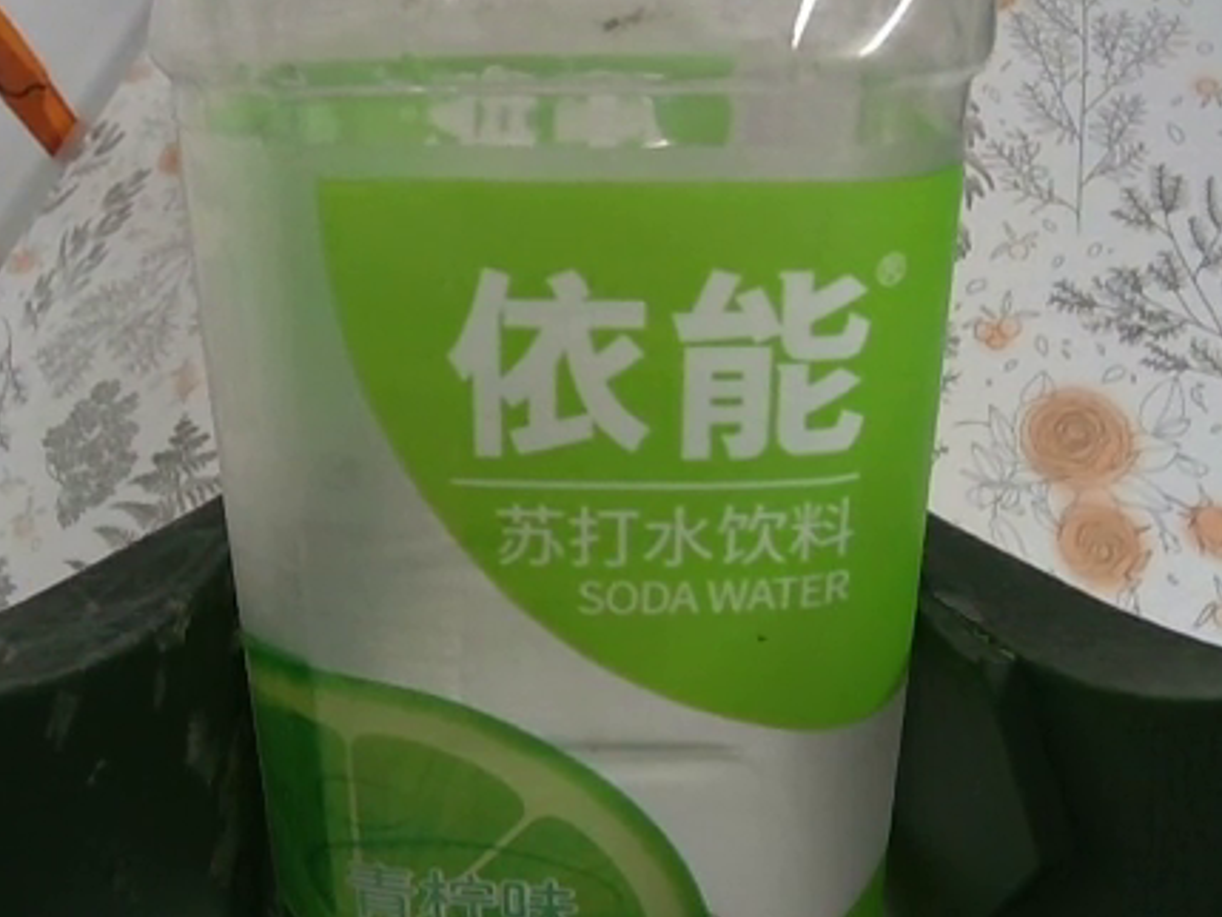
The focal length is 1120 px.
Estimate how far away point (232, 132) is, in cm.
6.9
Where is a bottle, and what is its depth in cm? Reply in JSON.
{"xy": [571, 24], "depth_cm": 6.4}
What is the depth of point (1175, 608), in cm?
37.6
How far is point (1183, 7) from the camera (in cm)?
50.6
